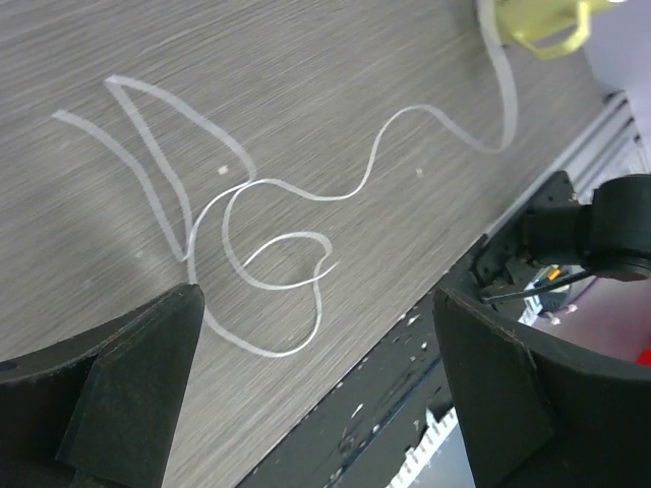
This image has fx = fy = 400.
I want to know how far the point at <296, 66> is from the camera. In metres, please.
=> 0.313m.
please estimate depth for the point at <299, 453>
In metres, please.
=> 0.305m.
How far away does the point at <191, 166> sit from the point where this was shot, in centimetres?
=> 27.2cm.
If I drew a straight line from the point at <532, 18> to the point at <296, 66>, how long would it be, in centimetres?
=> 23.7cm.
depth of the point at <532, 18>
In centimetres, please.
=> 37.2cm.
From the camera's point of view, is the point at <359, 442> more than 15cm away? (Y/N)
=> Y.
